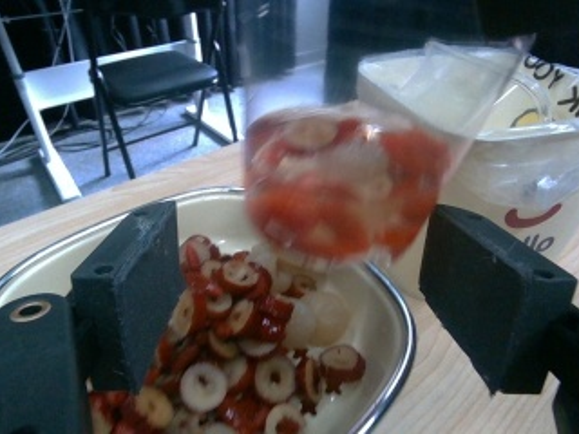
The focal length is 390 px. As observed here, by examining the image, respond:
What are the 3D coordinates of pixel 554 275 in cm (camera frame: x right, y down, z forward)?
(4.7, 1.0, 7.2)

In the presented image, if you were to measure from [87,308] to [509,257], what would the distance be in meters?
0.079

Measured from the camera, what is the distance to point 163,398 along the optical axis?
12.3cm

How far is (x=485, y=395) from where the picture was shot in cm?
25.7

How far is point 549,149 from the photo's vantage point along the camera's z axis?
231 mm

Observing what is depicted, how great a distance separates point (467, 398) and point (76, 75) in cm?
176.6

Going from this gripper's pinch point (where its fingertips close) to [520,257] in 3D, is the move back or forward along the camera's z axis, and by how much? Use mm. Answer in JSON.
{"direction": "back", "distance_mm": 37}

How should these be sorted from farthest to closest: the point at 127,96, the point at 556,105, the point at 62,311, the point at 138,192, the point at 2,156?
the point at 2,156
the point at 127,96
the point at 138,192
the point at 556,105
the point at 62,311

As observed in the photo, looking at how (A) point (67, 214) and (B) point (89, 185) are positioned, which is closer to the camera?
(A) point (67, 214)

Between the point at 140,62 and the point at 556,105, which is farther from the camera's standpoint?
the point at 140,62

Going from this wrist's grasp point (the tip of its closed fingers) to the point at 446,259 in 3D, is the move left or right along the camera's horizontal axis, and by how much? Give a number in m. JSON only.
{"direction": "right", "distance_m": 0.034}

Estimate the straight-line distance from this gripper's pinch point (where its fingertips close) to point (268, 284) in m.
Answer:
0.053

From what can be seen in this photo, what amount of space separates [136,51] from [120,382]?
1.867m

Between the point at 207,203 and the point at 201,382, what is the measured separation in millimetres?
100

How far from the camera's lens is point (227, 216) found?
20.8 centimetres

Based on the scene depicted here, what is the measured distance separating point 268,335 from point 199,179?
34.1cm

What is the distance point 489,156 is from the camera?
0.757 ft

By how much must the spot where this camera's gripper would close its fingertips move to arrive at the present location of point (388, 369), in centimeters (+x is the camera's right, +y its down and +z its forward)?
(3.0, 4.4, 2.1)

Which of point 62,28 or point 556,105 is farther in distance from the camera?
point 62,28

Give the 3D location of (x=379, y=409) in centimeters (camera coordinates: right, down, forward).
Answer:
(2.7, 5.8, 11.9)

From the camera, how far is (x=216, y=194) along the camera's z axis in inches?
8.12

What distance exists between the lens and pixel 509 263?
0.075 meters

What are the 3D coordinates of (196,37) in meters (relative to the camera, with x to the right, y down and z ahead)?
(-0.425, -0.816, 1.754)

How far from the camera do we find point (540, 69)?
34.0 cm

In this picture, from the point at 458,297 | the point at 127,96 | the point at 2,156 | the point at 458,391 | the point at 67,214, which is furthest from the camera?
the point at 2,156

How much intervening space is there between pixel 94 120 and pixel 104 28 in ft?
1.551

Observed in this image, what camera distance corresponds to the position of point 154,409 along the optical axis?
12.0cm
